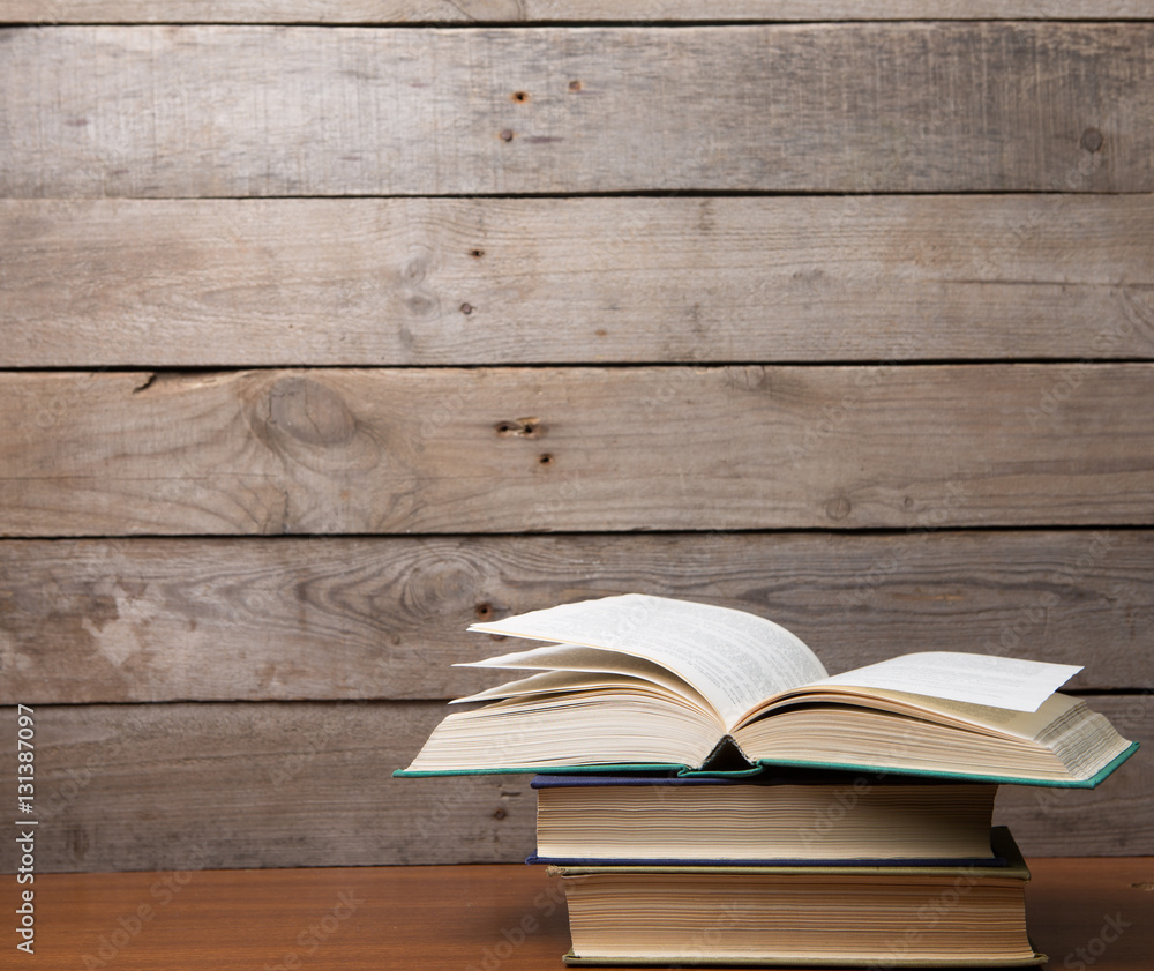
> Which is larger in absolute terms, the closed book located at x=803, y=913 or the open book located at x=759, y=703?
The open book is bigger in reality.
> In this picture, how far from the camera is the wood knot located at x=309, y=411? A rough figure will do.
Maybe 34 inches.
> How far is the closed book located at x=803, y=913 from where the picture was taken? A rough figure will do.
Estimated at 25 inches.
